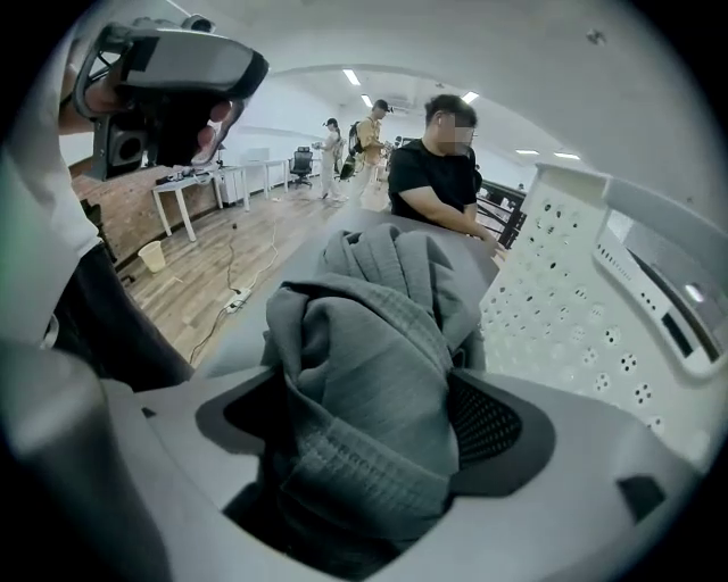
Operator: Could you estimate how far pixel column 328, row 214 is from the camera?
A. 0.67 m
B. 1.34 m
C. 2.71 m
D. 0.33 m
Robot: C
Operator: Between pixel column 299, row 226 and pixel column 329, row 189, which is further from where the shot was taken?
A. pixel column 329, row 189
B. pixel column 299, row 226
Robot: A
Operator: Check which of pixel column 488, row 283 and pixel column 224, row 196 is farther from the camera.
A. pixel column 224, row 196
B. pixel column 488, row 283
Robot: A
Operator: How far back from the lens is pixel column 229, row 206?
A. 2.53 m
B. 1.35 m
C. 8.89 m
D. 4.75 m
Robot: A
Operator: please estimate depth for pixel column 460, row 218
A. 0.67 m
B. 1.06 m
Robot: A
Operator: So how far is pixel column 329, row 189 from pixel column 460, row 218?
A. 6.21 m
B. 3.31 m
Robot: B
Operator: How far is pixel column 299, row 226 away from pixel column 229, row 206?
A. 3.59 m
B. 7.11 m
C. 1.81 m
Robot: C
